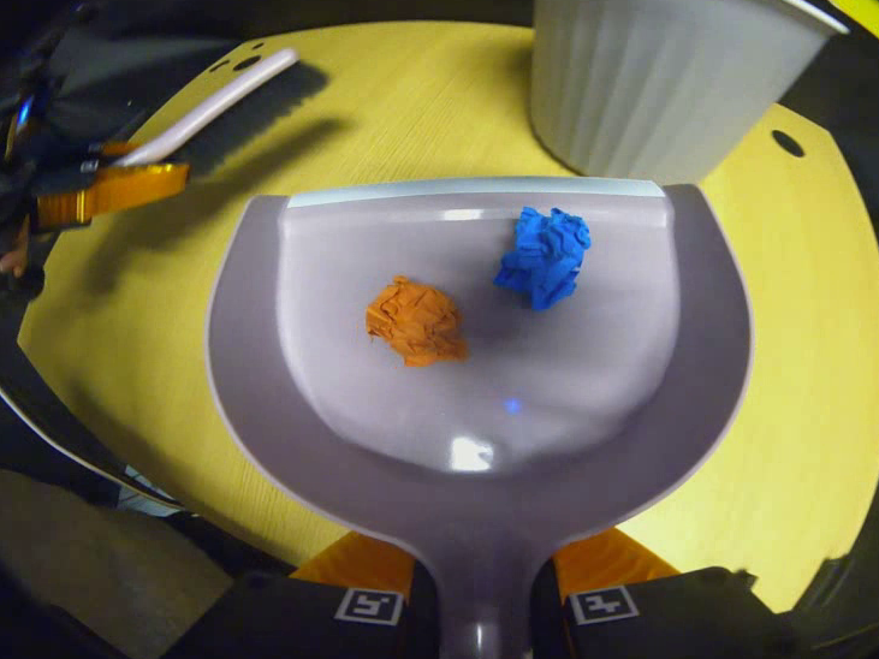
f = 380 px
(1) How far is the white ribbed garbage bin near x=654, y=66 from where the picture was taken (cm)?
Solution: About 13.4 centimetres from the camera.
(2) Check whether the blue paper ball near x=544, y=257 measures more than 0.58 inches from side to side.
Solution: yep
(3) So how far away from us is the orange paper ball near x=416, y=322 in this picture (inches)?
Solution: 5.9 inches, roughly.
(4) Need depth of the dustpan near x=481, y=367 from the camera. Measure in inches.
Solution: That's 5.9 inches.
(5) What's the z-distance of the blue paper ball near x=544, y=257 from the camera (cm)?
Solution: It's roughly 15.0 centimetres from the lens.
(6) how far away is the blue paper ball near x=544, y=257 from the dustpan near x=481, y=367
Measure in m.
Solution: Estimated: 0.055 metres.
